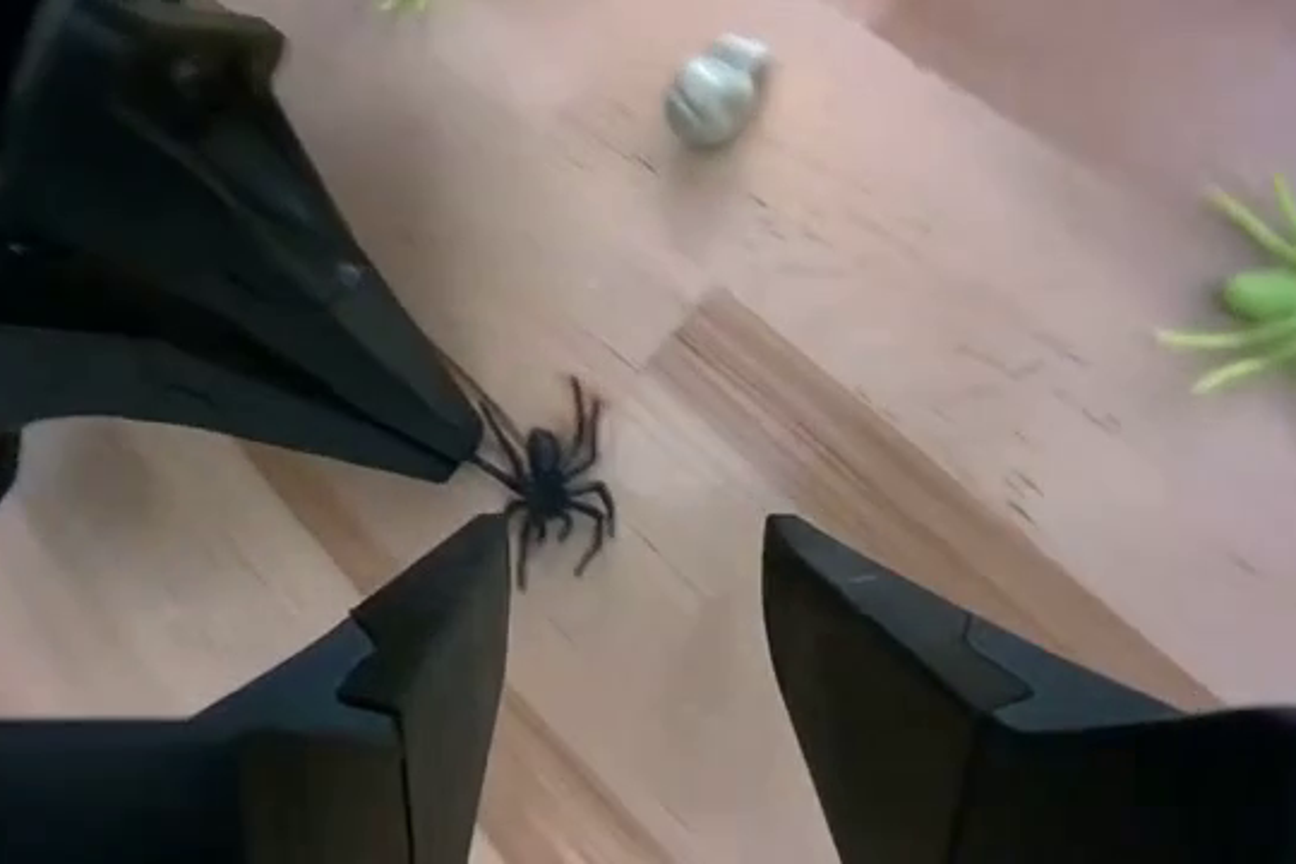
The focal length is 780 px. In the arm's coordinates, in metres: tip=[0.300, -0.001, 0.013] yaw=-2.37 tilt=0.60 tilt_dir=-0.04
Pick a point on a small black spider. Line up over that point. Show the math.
Small black spider: pixel (553, 490)
Where the gripper would land: (692, 546)
Error right in the image ≈ -0.025 m
Error up in the image ≈ 0.009 m
Image right, in the arm's axes = (cos(yaw), sin(yaw)) = (cos(-2.37), sin(-2.37)) = (-0.717, -0.697)
Image up, in the arm's axes = (-sin(yaw), cos(yaw)) = (0.697, -0.717)
Move = error right × image right + error up × image up = -0.025 × (-0.717, -0.697) + 0.009 × (0.697, -0.717) = (0.024, 0.011) m
Goal = tip + move = (0.300, -0.001) + (0.024, 0.011) = (0.324, 0.010) m
Length of the move = √(0.024² + 0.011²) = 0.026 m
Already lined up (within 0.02 m)? 0.026 ≥ 0.02, so no
